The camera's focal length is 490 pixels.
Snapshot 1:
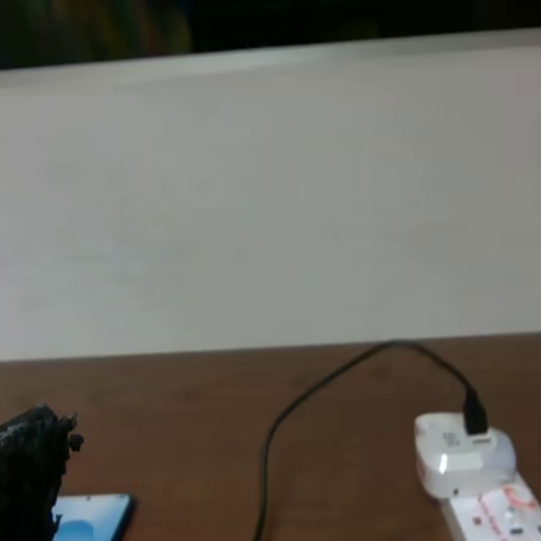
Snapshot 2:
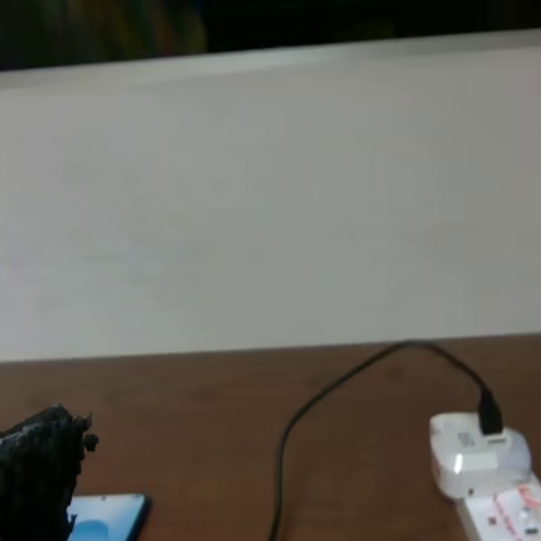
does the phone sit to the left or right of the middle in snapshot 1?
Left

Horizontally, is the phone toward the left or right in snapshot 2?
Left

